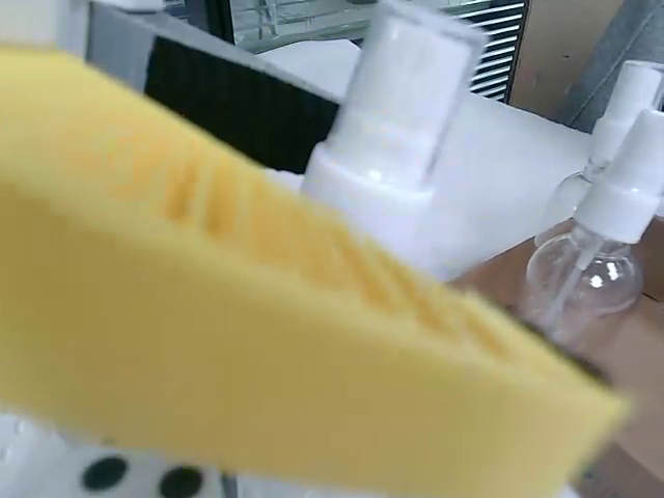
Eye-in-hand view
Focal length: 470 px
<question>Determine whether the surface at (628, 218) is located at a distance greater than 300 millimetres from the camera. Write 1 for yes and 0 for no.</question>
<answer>0</answer>
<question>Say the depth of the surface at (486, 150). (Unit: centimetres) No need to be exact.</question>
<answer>46 centimetres</answer>
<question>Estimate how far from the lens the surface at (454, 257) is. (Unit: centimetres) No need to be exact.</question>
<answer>35 centimetres</answer>
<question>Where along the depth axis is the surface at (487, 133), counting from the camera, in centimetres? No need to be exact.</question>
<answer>48 centimetres</answer>
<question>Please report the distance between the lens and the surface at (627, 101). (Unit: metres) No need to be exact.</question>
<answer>0.21 metres</answer>
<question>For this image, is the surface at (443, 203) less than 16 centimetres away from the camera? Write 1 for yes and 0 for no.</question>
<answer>0</answer>
